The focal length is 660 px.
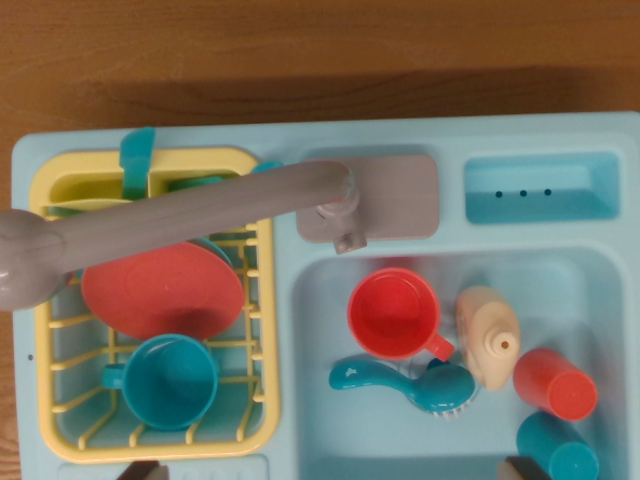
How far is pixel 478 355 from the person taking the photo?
37.6cm

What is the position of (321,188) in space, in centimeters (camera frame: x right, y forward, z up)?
(0.0, 24.5, 1.9)

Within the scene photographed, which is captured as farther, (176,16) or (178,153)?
(176,16)

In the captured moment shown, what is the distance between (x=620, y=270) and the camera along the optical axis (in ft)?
1.303

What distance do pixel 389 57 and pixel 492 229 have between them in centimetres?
17.5

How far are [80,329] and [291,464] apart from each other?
0.527 feet

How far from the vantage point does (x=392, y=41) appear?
0.499m

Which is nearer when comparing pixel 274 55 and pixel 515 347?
pixel 515 347

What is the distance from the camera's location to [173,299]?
43.4cm

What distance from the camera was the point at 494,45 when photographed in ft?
1.629

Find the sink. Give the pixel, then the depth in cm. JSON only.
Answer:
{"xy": [320, 306], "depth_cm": 45.4}

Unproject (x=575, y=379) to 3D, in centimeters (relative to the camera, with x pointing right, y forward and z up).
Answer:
(15.6, 40.0, -8.5)

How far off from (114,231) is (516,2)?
1.302 feet

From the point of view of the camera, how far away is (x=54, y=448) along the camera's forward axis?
386 mm

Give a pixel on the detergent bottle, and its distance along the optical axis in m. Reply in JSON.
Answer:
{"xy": [488, 336], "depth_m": 0.367}

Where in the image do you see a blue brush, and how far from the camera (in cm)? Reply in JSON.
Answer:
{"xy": [408, 382], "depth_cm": 43.9}

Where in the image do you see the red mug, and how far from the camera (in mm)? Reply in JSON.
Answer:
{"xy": [394, 313], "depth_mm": 455}

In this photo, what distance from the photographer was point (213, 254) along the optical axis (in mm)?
395

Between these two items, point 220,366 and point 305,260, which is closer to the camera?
point 305,260

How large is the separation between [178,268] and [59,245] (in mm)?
203

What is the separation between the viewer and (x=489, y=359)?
0.368 m
